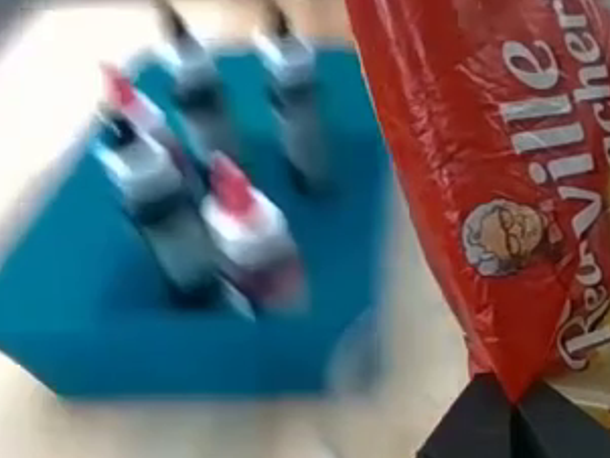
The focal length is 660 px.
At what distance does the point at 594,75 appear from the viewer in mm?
105

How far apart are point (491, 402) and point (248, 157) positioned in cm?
42.5

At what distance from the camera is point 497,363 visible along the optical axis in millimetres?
93

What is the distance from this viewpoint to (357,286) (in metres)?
0.40

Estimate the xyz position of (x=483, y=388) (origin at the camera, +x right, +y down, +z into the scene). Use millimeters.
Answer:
(26, 23, 93)

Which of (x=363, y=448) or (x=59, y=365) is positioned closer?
(x=363, y=448)

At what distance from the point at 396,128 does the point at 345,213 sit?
0.37 meters

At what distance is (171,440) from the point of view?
1.116 ft

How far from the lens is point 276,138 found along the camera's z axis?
49.9 centimetres

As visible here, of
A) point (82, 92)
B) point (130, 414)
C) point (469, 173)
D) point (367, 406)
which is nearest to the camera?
point (469, 173)

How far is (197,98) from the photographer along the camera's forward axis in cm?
42.7

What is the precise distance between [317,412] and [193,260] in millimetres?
103

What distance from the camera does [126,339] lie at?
32.2 centimetres

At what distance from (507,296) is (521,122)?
0.03 m

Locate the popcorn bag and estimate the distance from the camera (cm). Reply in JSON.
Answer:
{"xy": [604, 177], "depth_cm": 10.4}

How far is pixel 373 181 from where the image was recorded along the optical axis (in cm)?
48.6

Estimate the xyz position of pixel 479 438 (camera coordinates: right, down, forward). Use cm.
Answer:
(2.1, 2.5, 7.5)

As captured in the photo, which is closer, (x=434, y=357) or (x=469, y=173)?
(x=469, y=173)
